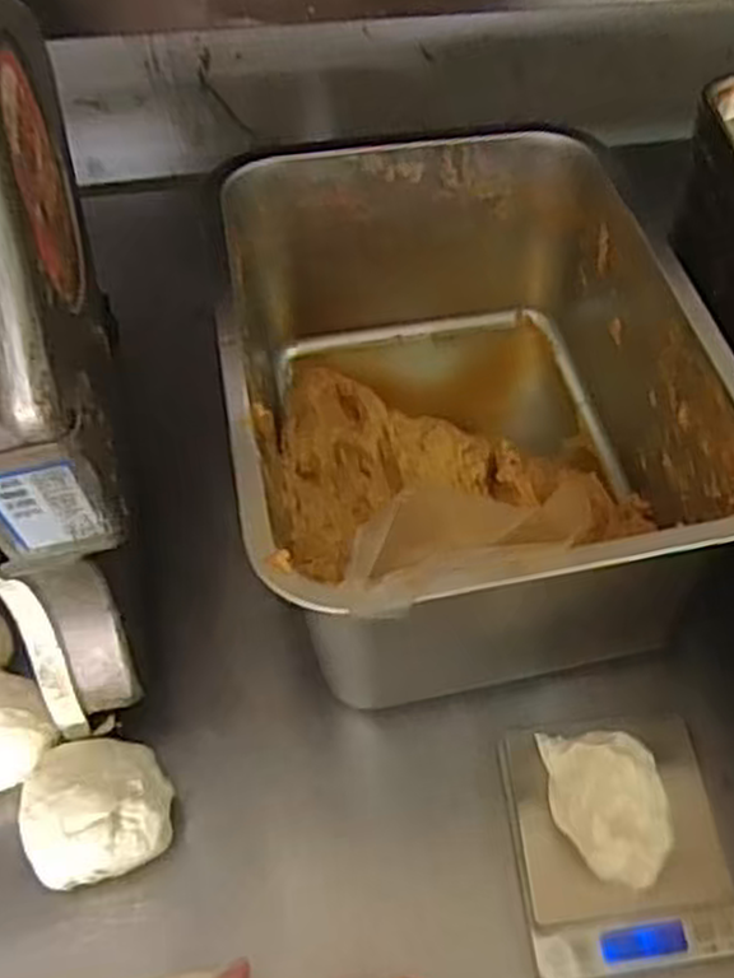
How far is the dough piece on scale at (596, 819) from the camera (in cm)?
48.0
